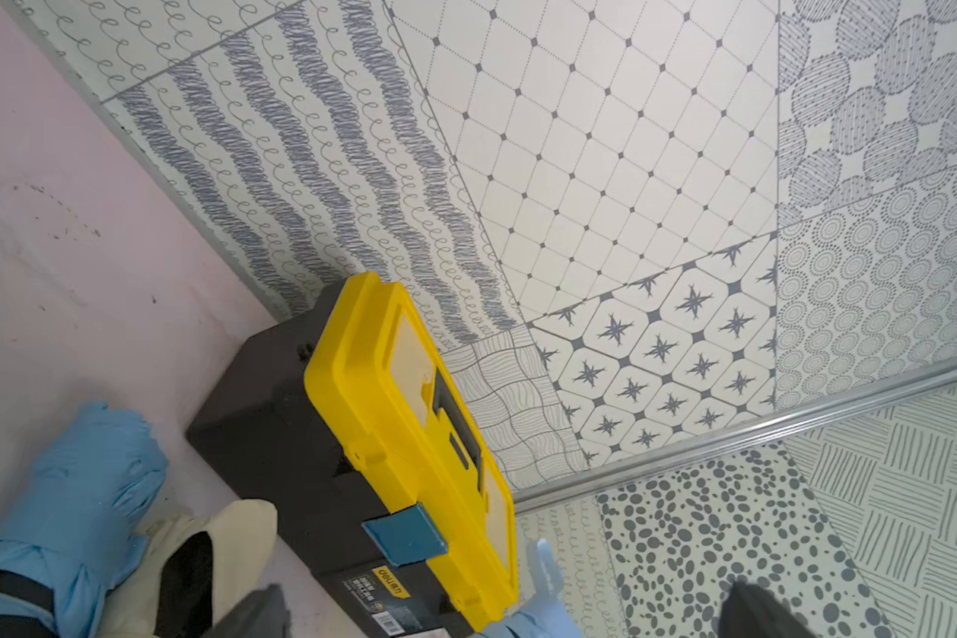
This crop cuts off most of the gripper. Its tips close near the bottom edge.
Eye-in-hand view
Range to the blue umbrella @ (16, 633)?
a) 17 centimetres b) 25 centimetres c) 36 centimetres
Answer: b)
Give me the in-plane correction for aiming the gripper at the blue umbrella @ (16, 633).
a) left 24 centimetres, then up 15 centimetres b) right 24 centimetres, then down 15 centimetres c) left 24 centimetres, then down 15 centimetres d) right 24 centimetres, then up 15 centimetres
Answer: c)
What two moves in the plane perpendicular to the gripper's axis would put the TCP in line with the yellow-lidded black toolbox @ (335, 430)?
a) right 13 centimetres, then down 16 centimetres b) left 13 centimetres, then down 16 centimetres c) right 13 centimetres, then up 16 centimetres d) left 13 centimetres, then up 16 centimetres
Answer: b)
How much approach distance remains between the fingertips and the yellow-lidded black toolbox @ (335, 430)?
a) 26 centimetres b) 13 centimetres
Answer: a)
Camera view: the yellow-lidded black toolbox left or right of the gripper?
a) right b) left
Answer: b)
